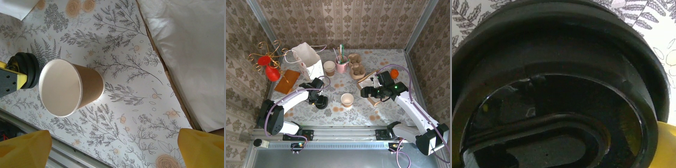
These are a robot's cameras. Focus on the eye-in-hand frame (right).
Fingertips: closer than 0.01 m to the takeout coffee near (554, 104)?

no

